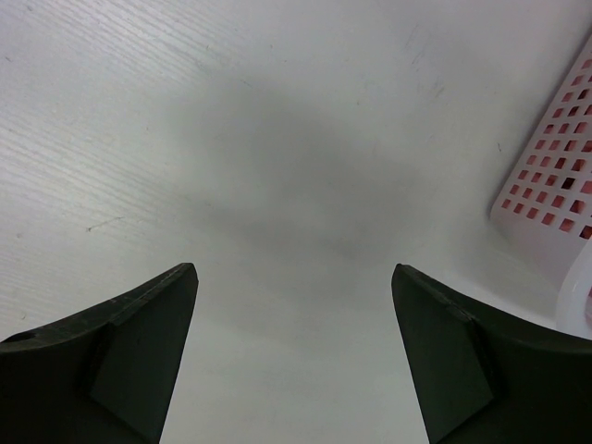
Query: nearer the camera? the point at [484, 424] or the point at [323, 32]
Result: The point at [484, 424] is closer to the camera.
Query: Where in the image do you see the worktop, and how far from the camera (in centimetres)?
Result: [231, 139], 21 centimetres
Query: Which one is more in the foreground, the point at [506, 95] or the white basket?
Result: The white basket is nearer the lens.
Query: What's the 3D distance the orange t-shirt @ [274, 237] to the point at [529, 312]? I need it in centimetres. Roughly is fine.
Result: I don't see an orange t-shirt.
